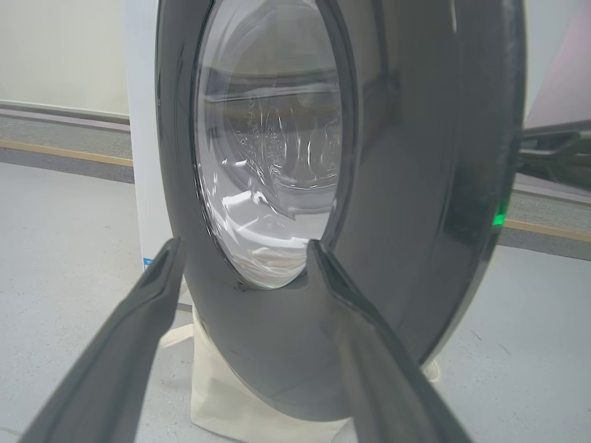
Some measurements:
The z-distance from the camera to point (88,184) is 43.6 inches.
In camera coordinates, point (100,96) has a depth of 47.3 inches.
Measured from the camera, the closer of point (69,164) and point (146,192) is point (146,192).
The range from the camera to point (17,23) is 41.6 inches.
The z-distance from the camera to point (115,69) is 45.2 inches.
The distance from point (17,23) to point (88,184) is 29.7 inches.
